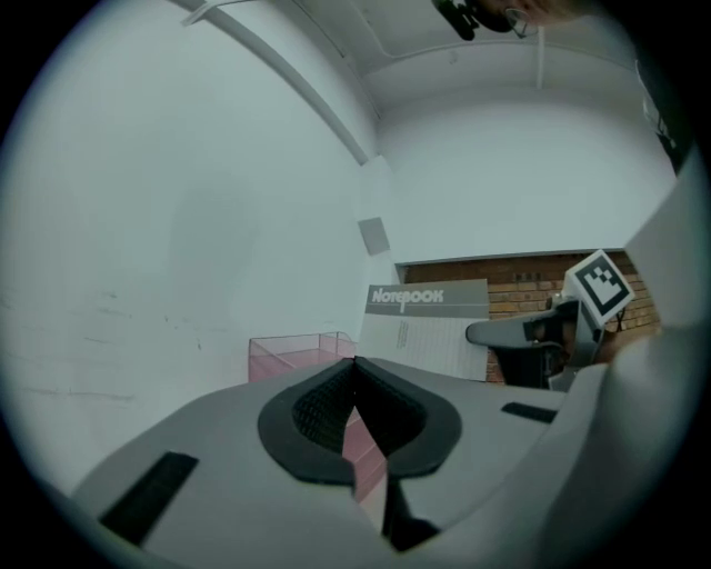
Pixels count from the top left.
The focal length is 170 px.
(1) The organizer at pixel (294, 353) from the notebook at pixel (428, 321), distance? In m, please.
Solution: 0.376 m
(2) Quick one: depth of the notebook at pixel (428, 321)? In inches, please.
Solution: 8.4 in
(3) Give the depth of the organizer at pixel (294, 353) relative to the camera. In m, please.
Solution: 0.433 m
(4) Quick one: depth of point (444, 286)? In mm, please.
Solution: 220 mm
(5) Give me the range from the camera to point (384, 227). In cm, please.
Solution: 88.0 cm
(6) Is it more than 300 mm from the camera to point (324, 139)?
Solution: Yes
